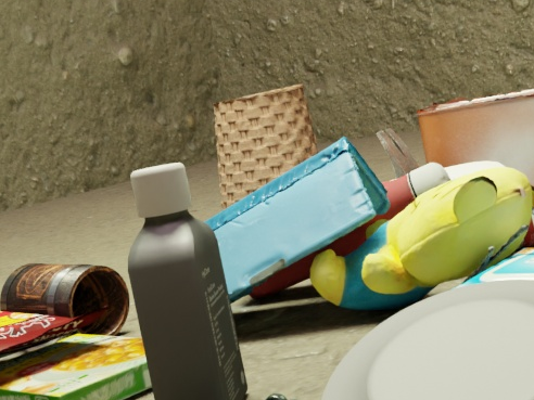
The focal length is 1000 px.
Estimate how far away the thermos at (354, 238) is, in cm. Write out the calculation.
Edge pixels: (258, 299), (440, 163)
True span across the line of sight ≈ 23.0 cm
Span in pixels = √((440 − 258)² + (299 − 163)²) = 227 px
Depth = focal length × true span ÷ span in pixels = 1000 × 23.0 ÷ 227 = 101.3 cm
